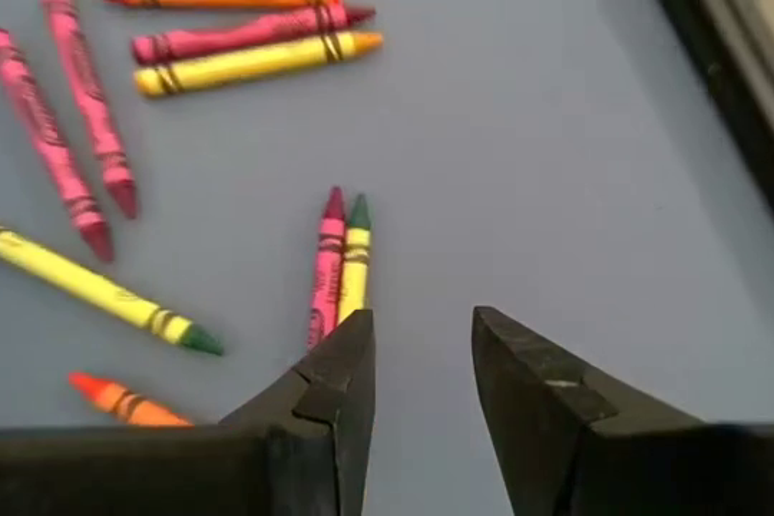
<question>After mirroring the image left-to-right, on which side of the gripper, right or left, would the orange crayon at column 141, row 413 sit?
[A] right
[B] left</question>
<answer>[A] right</answer>
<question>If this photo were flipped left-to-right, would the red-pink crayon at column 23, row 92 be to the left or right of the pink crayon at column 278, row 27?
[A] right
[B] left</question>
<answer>[A] right</answer>
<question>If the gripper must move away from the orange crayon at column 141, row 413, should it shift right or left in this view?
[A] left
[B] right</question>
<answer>[B] right</answer>
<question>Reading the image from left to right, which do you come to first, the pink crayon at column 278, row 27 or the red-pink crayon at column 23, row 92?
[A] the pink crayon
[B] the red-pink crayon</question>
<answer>[B] the red-pink crayon</answer>
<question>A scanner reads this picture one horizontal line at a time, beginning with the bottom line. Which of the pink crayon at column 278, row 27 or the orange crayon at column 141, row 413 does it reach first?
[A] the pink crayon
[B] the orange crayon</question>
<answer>[B] the orange crayon</answer>
